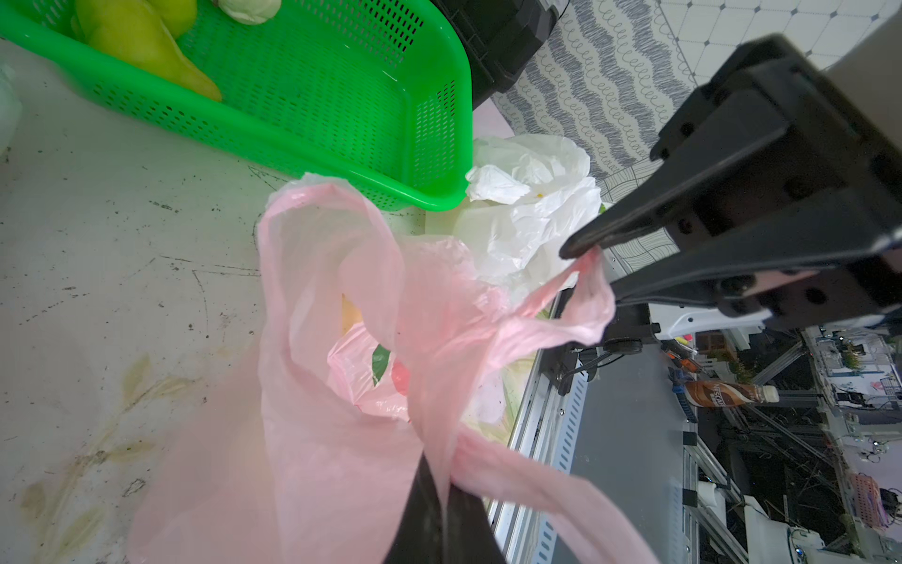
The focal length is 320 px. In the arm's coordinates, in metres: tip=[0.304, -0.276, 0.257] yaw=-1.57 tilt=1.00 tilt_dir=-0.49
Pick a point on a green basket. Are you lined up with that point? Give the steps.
Green basket: pixel (343, 83)
Going straight down, the gripper lands at: (444, 453)
Offset right in the image: about 0.008 m (as if seen from straight overhead; perspective puts the point's pixel left of the landing spot)
Offset up in the image: about 0.368 m
Image right, in the arm's axes = (cos(yaw), sin(yaw)) = (cos(-1.57), sin(-1.57)) = (0.001, -1.000)
Image up, in the arm's axes = (-sin(yaw), cos(yaw)) = (1.000, 0.001)
Move = offset right * image right + offset up * image up = 0.008 * (0.001, -1.000) + 0.368 * (1.000, 0.001) = (0.368, -0.008) m
Target = tip + move = (0.304, -0.276) + (0.368, -0.008) = (0.672, -0.284) m
Length of the move = sqrt(0.368^2 + (-0.008)^2) = 0.368 m
Lined up (within 0.02 m)? 0.368 >= 0.02, so no
